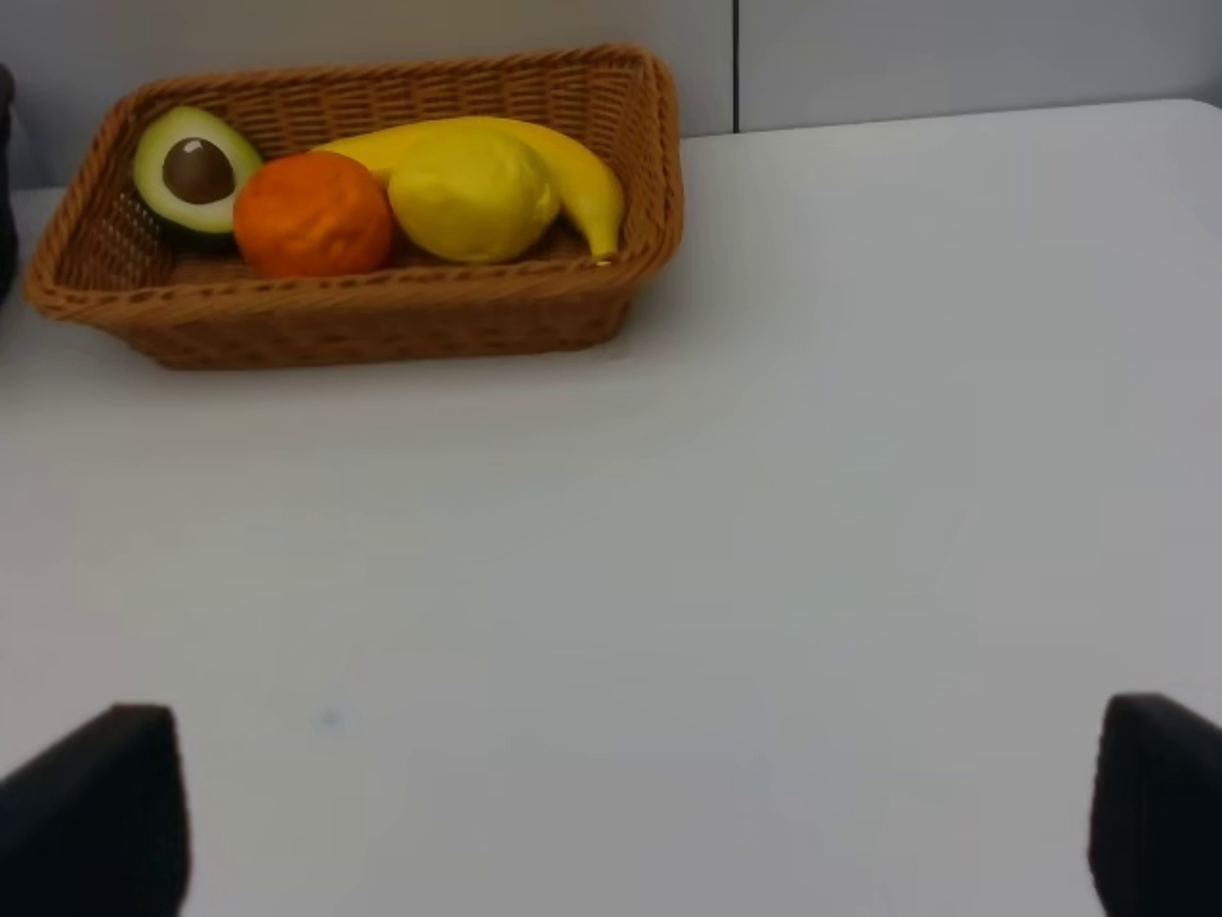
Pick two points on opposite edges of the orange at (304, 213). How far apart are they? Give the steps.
Physical size ≈ 7.3 cm
Edge pixels: (233, 213), (390, 213)
Size in the image = 390 - 233 = 157 px
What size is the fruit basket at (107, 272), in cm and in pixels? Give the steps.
Physical size ≈ 29.6 cm
Edge pixels: (42, 237), (680, 191)
Size in the image = √((680 - 42)² + (237 - 191)²) = 640 px
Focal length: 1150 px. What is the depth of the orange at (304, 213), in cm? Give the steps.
Distance = focal length · physical size / size in the image = 1150 · 7.3 / 157 = 53.5 cm
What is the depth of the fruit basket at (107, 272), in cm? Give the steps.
Distance = focal length · physical size / size in the image = 1150 · 29.6 / 640 = 53.2 cm
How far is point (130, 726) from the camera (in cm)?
10.9
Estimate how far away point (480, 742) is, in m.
0.418
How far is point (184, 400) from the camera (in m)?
0.558
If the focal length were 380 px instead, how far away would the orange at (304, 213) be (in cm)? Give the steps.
Distance = focal length · physical size / size in the image = 380 · 7.3 / 157 = 17.7 cm
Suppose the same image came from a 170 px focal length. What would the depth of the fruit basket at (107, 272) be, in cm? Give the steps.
Distance = focal length · physical size / size in the image = 170 · 29.6 / 640 = 7.9 cm
